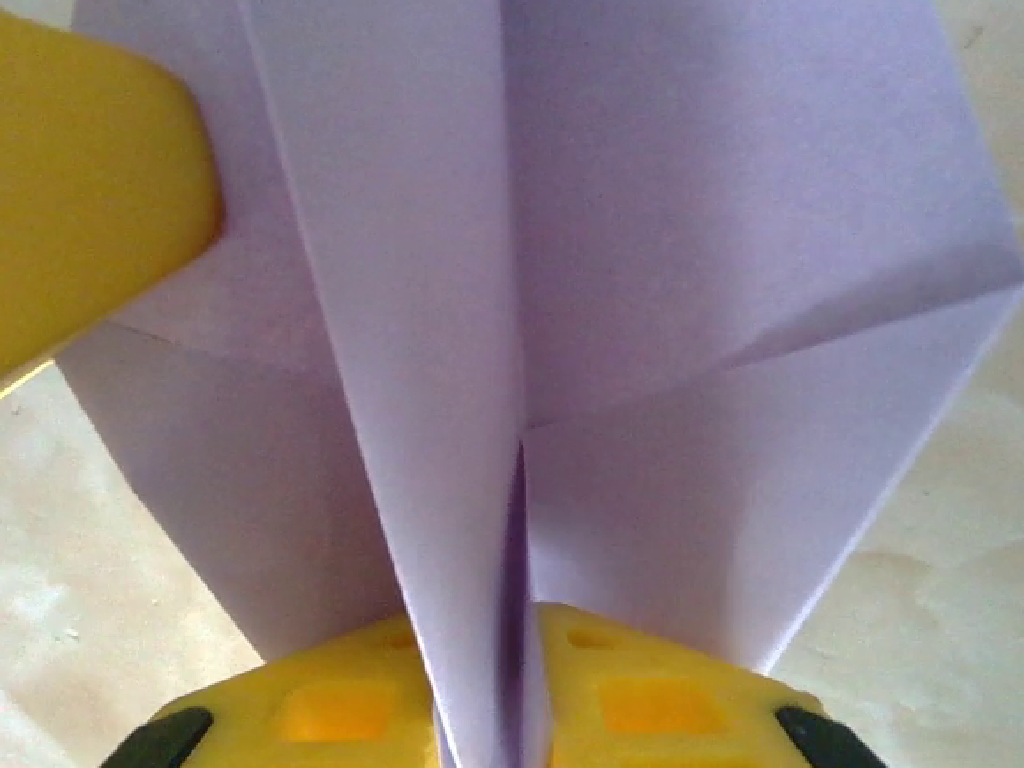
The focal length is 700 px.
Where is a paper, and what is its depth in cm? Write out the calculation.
Location: (721, 209)
Edges: (62, 367), (973, 367)
Size in pixels = 973 - 62 = 911 px
True size: about 10.4 cm
Depth = focal length * true size / size in pixels = 700 * 10.4 / 911 = 8.0 cm
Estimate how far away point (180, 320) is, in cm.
7.6
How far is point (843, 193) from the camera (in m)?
0.076
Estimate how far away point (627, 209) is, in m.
0.081
